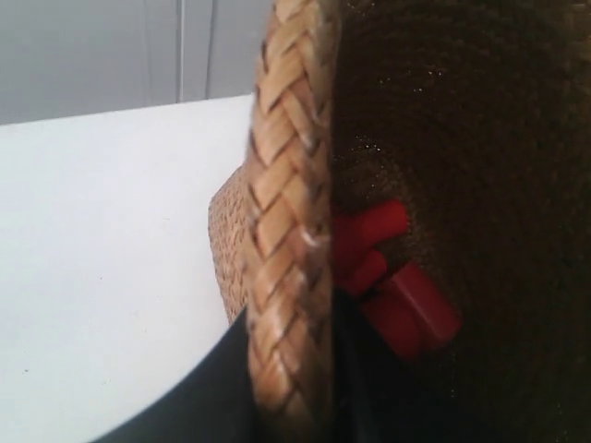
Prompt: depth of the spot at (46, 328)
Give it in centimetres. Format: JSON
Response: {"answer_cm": 31}

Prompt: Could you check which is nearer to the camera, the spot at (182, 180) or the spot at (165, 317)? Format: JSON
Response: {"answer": "spot at (165, 317)"}

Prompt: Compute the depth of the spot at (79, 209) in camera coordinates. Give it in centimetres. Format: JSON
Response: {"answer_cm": 35}

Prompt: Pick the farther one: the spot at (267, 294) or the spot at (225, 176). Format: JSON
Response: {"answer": "spot at (225, 176)"}

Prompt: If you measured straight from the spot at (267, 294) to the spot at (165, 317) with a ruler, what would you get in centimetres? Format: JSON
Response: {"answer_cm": 28}

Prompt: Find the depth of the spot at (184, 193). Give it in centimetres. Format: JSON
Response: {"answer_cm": 38}

